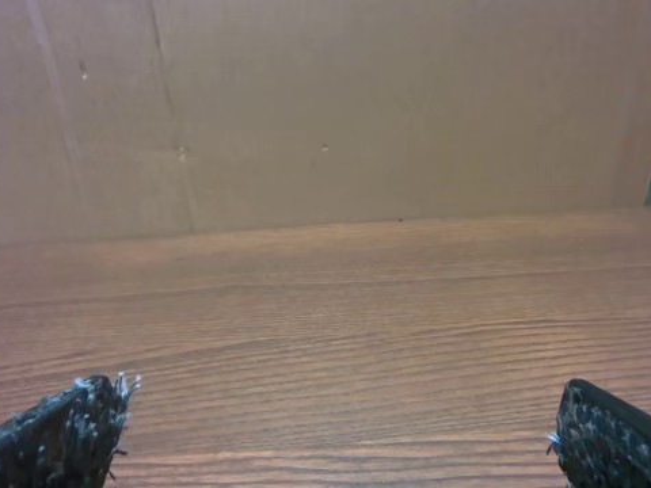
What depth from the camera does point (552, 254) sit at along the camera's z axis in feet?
1.673

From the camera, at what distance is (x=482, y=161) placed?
59.3 cm

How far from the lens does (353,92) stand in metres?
0.558

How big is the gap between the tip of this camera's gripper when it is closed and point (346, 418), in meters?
0.243

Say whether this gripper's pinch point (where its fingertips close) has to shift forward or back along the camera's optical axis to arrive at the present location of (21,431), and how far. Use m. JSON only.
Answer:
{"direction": "back", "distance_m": 0.025}

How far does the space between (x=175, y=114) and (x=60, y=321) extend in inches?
11.07

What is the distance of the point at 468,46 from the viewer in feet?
1.741

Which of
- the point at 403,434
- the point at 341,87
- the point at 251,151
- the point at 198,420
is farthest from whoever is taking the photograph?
the point at 251,151

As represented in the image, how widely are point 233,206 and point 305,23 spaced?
0.840ft

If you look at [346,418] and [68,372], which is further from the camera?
[68,372]

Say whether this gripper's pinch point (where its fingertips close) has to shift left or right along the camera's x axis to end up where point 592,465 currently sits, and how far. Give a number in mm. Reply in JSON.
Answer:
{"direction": "right", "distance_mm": 47}

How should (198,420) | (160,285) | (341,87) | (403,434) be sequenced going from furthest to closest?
(341,87) → (160,285) → (198,420) → (403,434)

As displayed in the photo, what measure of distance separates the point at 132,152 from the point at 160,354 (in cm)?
31.0

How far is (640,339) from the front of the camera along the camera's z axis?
36.5 centimetres

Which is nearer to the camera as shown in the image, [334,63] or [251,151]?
[334,63]

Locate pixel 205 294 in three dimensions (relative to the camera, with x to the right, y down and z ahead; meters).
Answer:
(-0.130, 0.056, 0.488)

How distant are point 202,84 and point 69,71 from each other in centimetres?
16.1

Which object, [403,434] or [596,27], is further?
[596,27]

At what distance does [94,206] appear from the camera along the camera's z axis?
62.5 centimetres

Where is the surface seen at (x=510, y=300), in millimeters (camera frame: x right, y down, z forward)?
(186, 56, 432)

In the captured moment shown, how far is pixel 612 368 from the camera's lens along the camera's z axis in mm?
339

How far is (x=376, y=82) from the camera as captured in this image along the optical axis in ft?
1.809

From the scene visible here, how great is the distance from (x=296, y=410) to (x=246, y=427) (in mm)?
38

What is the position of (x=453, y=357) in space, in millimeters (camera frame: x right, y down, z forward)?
(109, 95, 366)

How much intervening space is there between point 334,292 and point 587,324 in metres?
0.246

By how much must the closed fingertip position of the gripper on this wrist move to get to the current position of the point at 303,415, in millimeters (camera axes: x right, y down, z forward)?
(-20, 92, 231)

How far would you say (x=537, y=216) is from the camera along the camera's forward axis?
0.608 metres
